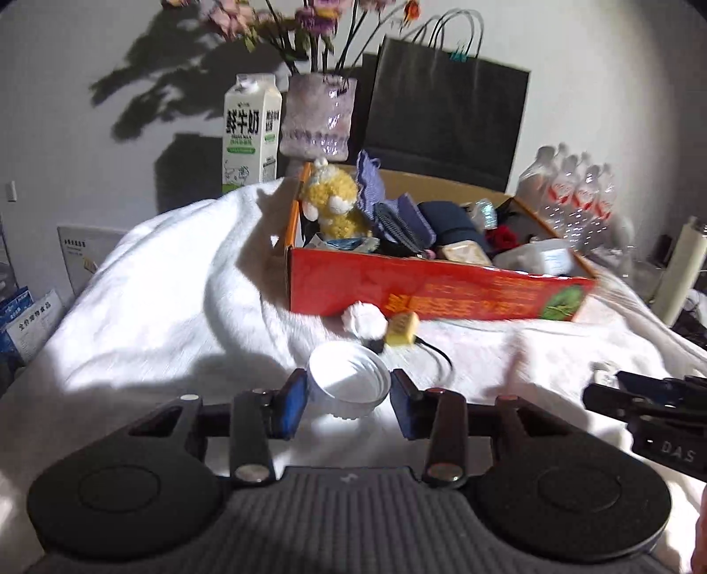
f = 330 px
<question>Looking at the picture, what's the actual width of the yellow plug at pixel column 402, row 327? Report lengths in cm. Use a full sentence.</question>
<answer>In reality, the yellow plug at pixel column 402, row 327 is 2.6 cm wide.</answer>
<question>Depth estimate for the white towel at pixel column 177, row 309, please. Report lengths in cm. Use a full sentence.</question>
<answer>The range from the camera to the white towel at pixel column 177, row 309 is 26.0 cm.</answer>
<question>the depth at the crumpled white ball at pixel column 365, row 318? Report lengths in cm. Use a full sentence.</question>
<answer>The depth of the crumpled white ball at pixel column 365, row 318 is 26.8 cm.</answer>
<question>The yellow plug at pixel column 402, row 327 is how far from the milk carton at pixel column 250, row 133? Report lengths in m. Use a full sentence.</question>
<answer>In the real scene, the milk carton at pixel column 250, row 133 and the yellow plug at pixel column 402, row 327 are separated by 0.369 m, point to point.</answer>
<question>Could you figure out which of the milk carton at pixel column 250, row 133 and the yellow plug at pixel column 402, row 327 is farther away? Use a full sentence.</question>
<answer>Of the milk carton at pixel column 250, row 133 and the yellow plug at pixel column 402, row 327, the one sitting further away is the milk carton.</answer>
